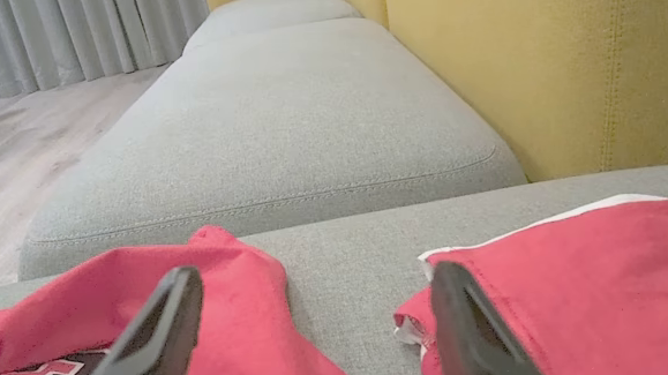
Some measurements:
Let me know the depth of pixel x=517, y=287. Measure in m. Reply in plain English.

Relative to the camera, pixel x=517, y=287 sits at a depth of 0.236 m.

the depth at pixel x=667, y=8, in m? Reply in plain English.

Pixel x=667, y=8 sits 0.497 m from the camera.

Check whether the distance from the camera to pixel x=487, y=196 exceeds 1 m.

No

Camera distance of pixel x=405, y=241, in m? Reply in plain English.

From the lens, pixel x=405, y=241 is about 0.367 m away.

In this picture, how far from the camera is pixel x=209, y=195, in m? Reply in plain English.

The z-distance from the camera to pixel x=209, y=195 is 0.580 m.

